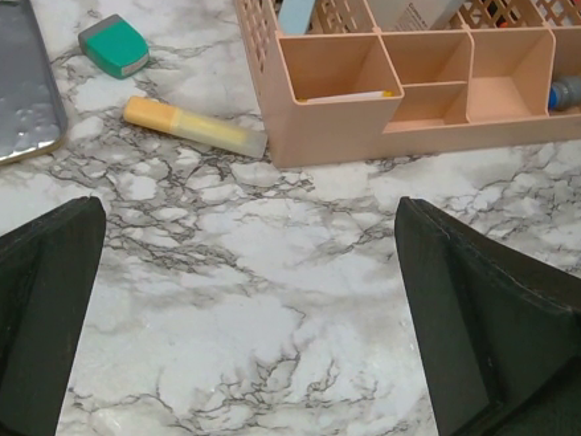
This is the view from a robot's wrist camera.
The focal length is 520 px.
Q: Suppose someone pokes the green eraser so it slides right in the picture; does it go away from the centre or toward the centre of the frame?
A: Toward the centre
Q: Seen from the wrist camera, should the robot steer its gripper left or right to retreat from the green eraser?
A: Right
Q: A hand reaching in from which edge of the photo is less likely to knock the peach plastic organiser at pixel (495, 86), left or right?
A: Left
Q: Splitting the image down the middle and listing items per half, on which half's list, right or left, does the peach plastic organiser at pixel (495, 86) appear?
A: Right
